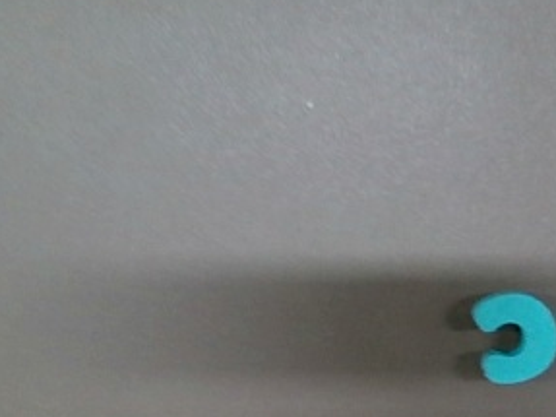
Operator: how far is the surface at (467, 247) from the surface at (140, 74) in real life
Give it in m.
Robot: ~0.099 m
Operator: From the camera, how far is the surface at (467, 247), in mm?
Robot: ~200 mm
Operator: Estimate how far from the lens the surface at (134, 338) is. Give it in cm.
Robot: ~21.2 cm
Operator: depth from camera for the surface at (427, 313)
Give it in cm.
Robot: ~20.2 cm
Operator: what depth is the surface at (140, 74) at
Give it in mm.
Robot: ~211 mm
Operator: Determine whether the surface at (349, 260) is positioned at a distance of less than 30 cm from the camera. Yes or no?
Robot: yes
